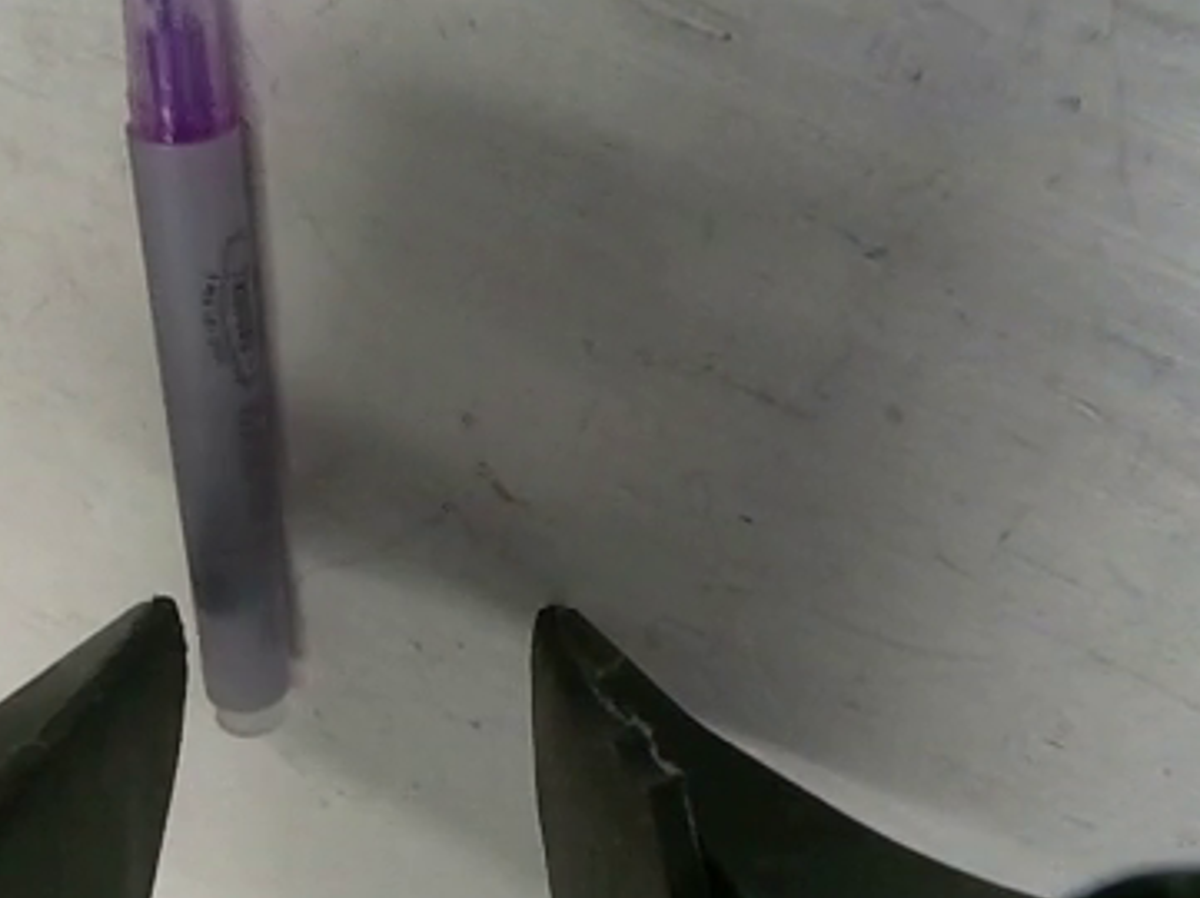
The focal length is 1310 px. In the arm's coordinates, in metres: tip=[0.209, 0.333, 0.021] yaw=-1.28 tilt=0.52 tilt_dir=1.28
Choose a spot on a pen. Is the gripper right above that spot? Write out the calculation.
Pen: at (187, 144)
Spot straight below the gripper: (396, 590)
Offset right in the picture ≈ -0.018 m
Offset up in the picture ≈ 0.054 m
Picture right, in the arm's axes = (cos(yaw), sin(yaw)) = (cos(-1.28), sin(-1.28)) = (0.287, -0.958)
Picture up, in the arm's axes = (-sin(yaw), cos(yaw)) = (0.958, 0.287)
Move = offset right × picture right + offset up × picture up = -0.018 × (0.287, -0.958) + 0.054 × (0.958, 0.287) = (0.047, 0.033) m
Goal = tip + move = (0.209, 0.333) + (0.047, 0.033) = (0.256, 0.366) m
Length of the move = √(0.047² + 0.033²) = 0.057 m
Lined up (within 0.02 m)? 0.057 ≥ 0.02, so no
